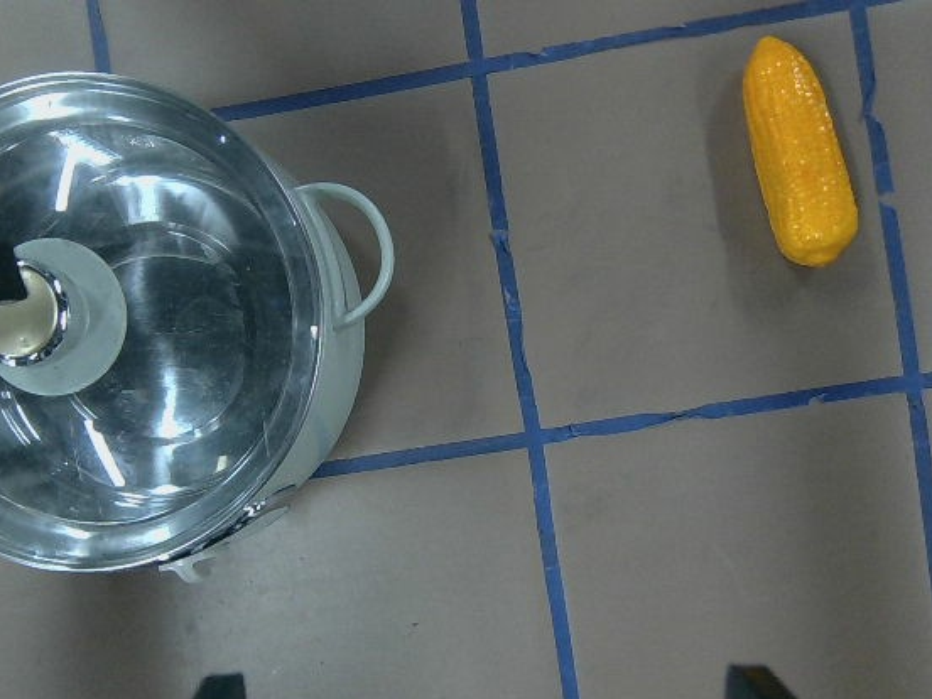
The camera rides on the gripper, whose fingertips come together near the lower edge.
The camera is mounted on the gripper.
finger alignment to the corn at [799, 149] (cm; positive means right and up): (20.3, 17.8)
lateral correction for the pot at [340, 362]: left
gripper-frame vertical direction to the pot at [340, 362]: up
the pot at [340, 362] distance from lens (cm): 42.0
